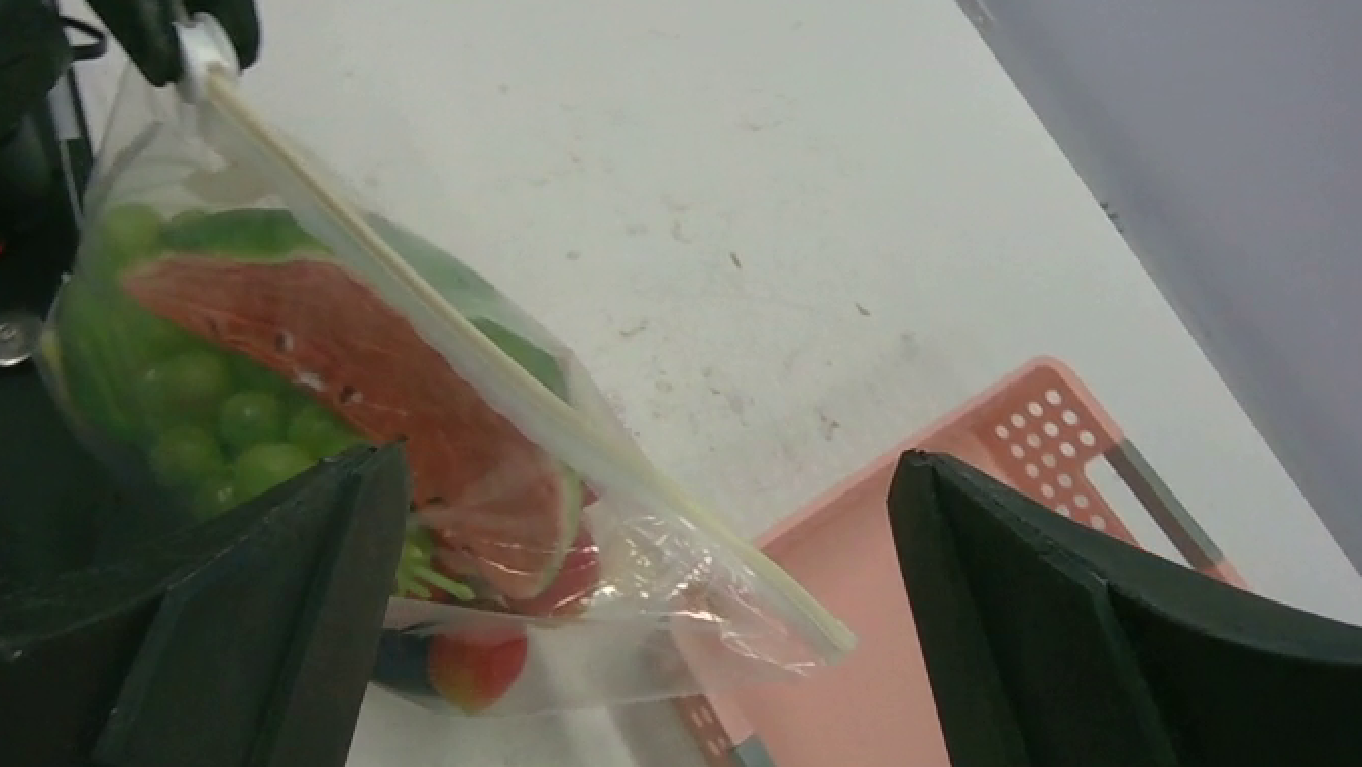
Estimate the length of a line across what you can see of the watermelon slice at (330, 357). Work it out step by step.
Actual span ~ 12.7 cm
Edges: (202, 252), (565, 551)
Apparent span = sqrt((565 - 202)**2 + (551 - 252)**2) = 470 px
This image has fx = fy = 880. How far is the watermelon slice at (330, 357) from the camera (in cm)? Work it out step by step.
Depth = focal length * actual span / apparent span = 880 * 12.7 / 470 = 23.8 cm
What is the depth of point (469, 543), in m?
0.249
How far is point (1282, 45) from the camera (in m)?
0.619
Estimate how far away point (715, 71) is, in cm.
66.1
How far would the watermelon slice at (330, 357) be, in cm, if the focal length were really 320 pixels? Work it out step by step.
Depth = focal length * actual span / apparent span = 320 * 12.7 / 470 = 8.6 cm
